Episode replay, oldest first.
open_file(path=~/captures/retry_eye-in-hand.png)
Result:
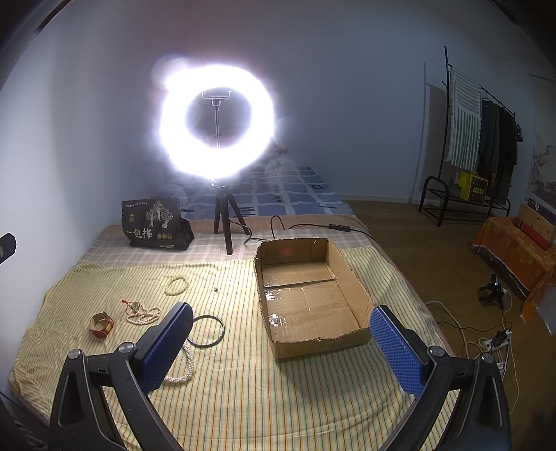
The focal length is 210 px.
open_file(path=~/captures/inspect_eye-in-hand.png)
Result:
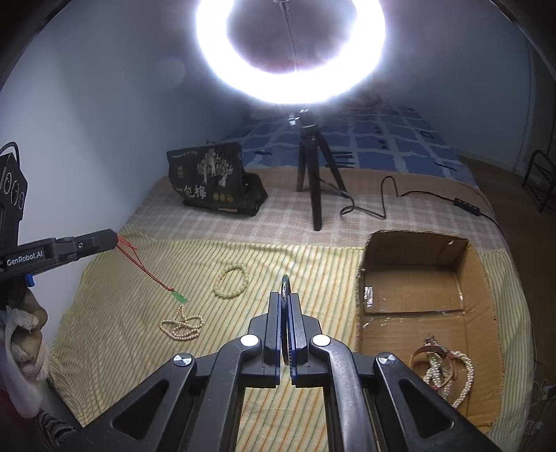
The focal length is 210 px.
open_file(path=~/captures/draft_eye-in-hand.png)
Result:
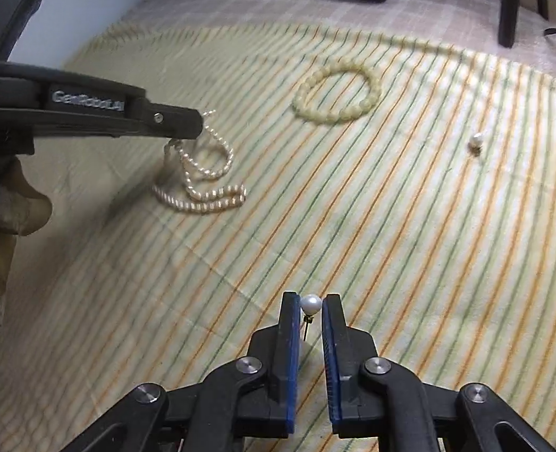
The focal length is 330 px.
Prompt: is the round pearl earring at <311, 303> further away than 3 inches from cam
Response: Yes.

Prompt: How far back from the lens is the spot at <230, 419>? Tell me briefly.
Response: Somewhere near 2.5 inches.

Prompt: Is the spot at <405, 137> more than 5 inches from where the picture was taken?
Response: Yes.

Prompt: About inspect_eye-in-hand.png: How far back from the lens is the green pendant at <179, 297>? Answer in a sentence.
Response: The green pendant at <179, 297> sits about 12.7 inches away.

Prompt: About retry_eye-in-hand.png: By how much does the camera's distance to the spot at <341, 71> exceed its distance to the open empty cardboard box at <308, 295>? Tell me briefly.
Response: By about 35.7 inches.

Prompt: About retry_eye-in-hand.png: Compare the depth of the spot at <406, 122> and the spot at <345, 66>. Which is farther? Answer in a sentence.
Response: That would be the spot at <406, 122>.

